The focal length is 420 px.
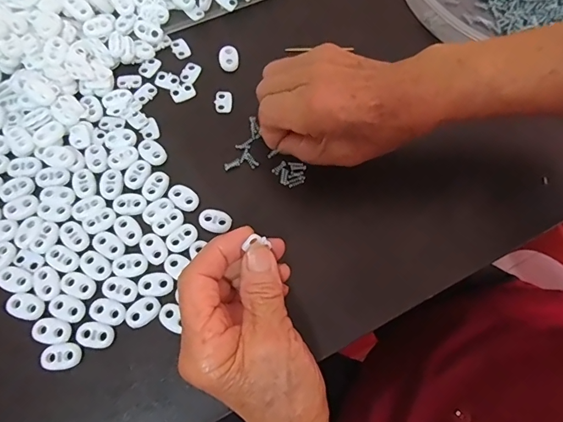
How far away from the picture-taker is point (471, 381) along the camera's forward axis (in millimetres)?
308

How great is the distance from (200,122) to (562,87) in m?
0.240

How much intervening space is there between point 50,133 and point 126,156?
2.15 inches

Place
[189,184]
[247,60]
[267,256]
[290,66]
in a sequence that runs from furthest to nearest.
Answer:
[247,60], [189,184], [290,66], [267,256]

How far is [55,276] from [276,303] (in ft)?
0.496

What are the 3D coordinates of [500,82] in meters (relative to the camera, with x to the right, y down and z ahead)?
(0.128, -0.076, 0.247)

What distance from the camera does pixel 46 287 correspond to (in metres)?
0.269

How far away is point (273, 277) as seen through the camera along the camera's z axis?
0.773ft

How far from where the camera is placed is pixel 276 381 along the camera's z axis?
0.207 meters

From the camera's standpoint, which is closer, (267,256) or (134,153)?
(267,256)

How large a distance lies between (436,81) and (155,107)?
8.03 inches

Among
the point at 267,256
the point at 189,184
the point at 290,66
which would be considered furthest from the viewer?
the point at 189,184

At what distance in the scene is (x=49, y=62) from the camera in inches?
12.14

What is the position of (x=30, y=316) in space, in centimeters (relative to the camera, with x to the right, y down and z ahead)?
(-15.6, 6.6, 26.2)

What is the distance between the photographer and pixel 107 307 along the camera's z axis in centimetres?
26.8

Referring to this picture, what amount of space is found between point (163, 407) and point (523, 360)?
24.0cm

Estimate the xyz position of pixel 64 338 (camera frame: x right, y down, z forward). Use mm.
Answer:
(-134, 79, 259)

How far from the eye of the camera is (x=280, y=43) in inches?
14.31

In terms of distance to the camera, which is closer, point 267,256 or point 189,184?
point 267,256

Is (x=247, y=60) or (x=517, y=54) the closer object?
(x=517, y=54)

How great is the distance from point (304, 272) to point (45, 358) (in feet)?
0.555

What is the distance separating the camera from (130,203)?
29.3cm

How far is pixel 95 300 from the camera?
26.9 centimetres
